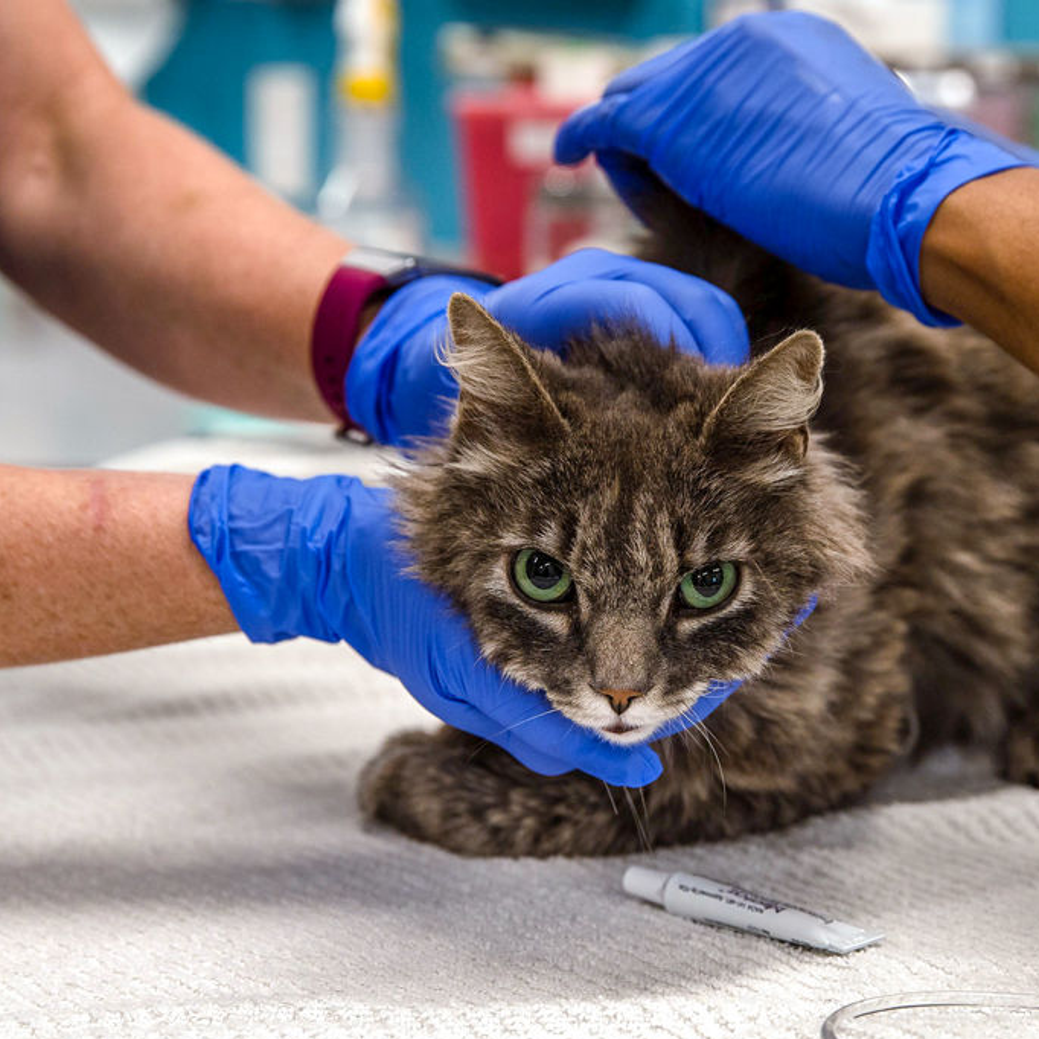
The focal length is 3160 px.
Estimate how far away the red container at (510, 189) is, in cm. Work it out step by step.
Edges: (531, 85), (482, 270)
True size ≈ 11.9 cm
Size in the image = √((531 - 482)² + (270 - 85)²) = 191 px
Distance from the camera = focal length × true size / size in the image = 3160 × 11.9 / 191 = 196.9 cm
